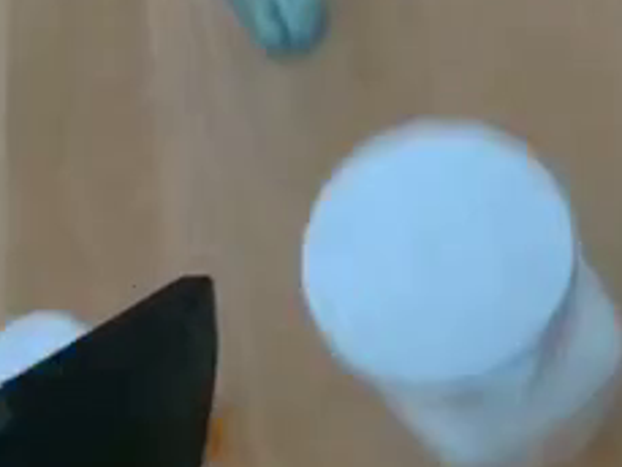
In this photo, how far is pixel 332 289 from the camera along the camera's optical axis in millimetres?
124

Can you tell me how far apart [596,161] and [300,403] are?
0.292 feet

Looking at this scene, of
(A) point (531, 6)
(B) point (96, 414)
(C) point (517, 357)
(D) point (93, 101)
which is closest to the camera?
(B) point (96, 414)

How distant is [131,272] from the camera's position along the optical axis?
23.3 centimetres

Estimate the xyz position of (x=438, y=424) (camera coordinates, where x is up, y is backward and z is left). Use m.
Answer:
(-0.030, -0.137, -0.020)

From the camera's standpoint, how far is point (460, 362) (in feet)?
0.38

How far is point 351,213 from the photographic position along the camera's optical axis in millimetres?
127

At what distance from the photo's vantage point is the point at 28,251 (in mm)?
245

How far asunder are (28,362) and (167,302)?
71 millimetres

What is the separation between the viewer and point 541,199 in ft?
0.39

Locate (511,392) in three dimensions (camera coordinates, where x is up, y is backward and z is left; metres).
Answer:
(-0.022, -0.125, -0.029)

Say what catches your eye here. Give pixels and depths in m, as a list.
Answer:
- white-capped bottle (460, 291): 0.118 m

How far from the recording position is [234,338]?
217 mm

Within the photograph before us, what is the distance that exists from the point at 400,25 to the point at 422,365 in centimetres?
13.8

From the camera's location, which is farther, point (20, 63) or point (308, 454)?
point (20, 63)

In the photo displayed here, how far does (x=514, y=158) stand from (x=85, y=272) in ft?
0.48

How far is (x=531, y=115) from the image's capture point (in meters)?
0.21

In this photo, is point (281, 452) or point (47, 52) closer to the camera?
point (281, 452)
